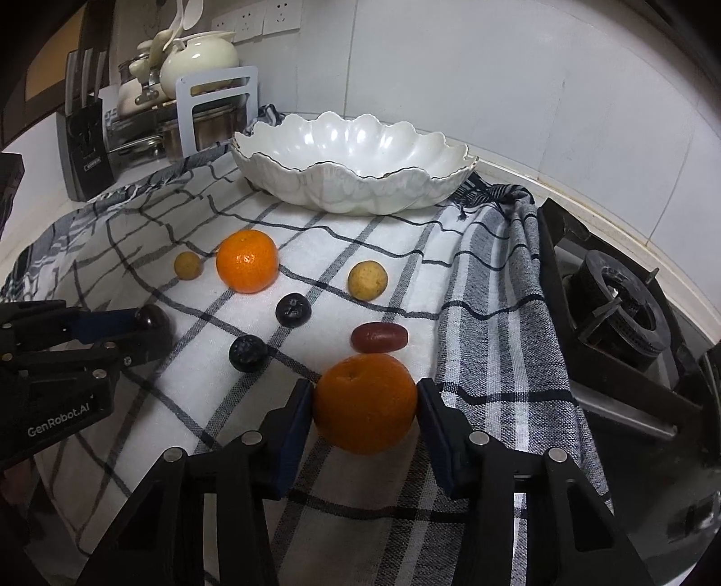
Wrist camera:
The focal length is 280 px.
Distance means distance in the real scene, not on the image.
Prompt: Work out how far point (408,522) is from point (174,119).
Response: approx. 58.4 centimetres

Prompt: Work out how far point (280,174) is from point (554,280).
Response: approx. 22.1 centimetres

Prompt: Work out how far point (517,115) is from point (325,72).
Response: approx. 32.7 centimetres

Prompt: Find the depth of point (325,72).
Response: approx. 34.9 centimetres

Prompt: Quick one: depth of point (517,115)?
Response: approx. 29.0 centimetres

